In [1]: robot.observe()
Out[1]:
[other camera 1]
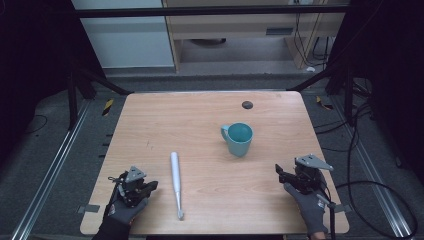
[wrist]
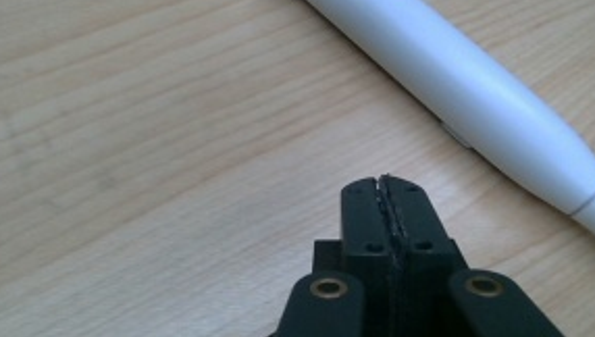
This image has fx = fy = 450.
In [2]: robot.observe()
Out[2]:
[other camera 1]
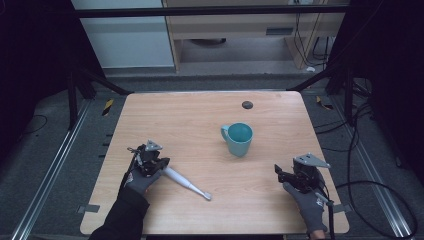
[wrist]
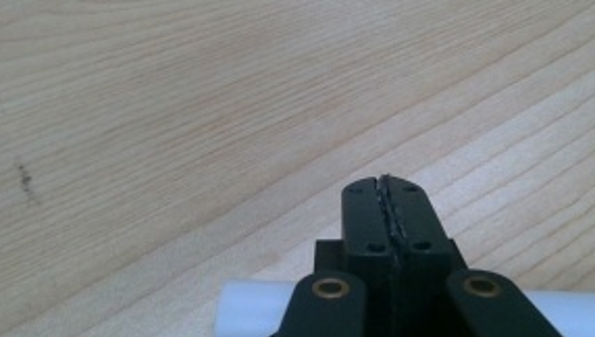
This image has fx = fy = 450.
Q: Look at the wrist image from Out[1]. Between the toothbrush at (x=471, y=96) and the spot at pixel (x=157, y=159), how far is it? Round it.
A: 4 inches
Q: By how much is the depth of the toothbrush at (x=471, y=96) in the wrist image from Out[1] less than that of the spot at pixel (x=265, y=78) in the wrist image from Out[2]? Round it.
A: 1 inch
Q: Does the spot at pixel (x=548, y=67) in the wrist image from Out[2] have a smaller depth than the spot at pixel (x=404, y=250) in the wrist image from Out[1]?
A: No
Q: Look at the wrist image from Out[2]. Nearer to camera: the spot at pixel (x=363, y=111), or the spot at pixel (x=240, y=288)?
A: The spot at pixel (x=240, y=288)
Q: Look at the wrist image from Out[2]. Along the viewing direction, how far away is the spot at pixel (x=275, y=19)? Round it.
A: 7 inches
